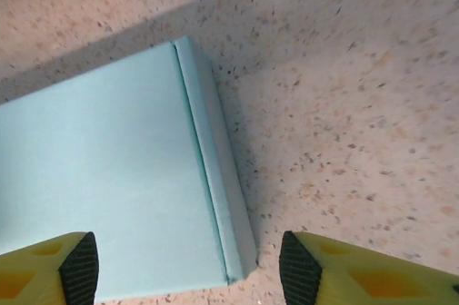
Operator: Which way, and how far, should the hand shift sideways to be centered on the light blue block at (116, 152)? Use a full sentence.
Robot: I need to move sideways to line up with the light blue block at (116, 152), and the move is 3.1 centimetres left.
Operator: Is the light blue block at (116, 152) still farther away than 3 centimetres along the line the tool tip is pointing?
Robot: yep
